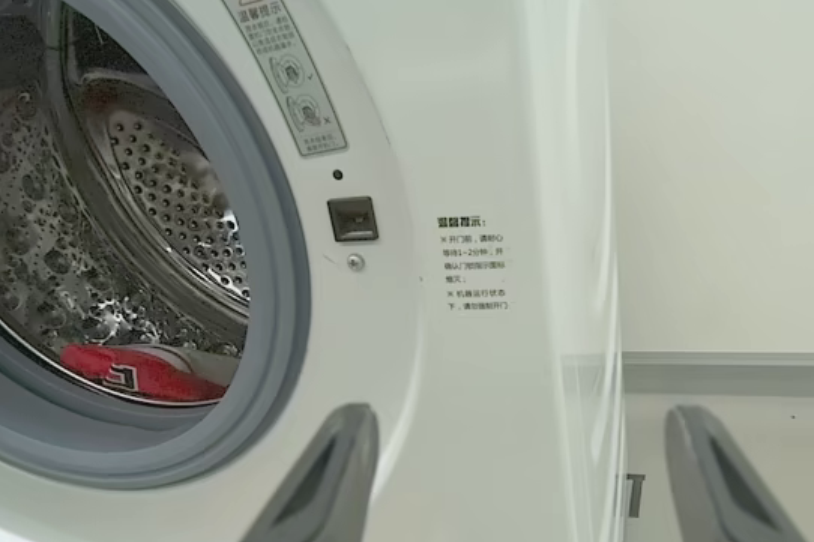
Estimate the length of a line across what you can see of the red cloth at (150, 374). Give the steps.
Physical span ≈ 9.2 cm
Endpoints: (68, 368), (205, 378)
Apparent span = √((205 − 68)² + (378 − 368)²) = 137 px
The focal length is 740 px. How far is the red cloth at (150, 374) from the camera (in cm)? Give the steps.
Depth = focal length × physical span / apparent span = 740 × 9.2 / 137 = 49.7 cm
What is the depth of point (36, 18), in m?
0.61
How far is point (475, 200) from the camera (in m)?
0.30
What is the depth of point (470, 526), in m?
0.39
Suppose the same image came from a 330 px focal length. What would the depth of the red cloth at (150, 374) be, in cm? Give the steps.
Depth = focal length × physical span / apparent span = 330 × 9.2 / 137 = 22.2 cm
